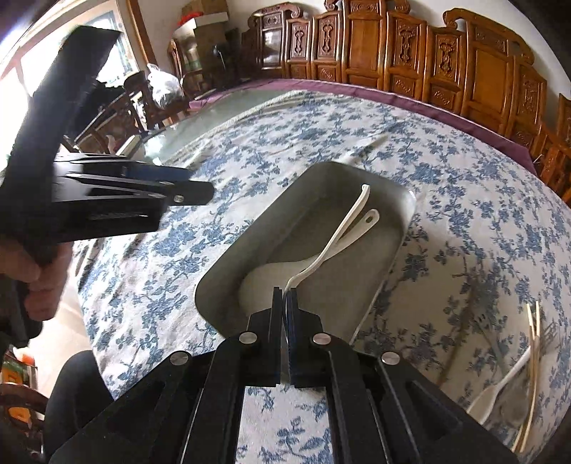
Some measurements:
Say which is nearer to the lens: point (207, 359) or point (262, 242). Point (207, 359).
Say which is nearer to the lens: point (139, 193) or point (173, 321). Point (139, 193).
Say which is nearer to the lens: point (388, 84) or point (222, 190). Point (222, 190).
From the camera, how far is point (324, 72)? Roughly is fine. Spell it out. One hundred five centimetres.
How far is point (324, 72) away from point (207, 359)? Roughly is fine. Spell it out. One hundred forty-nine centimetres.
Say how far point (222, 190) is from point (262, 242). Roughly is fine. Spell it out. Fifteen centimetres.
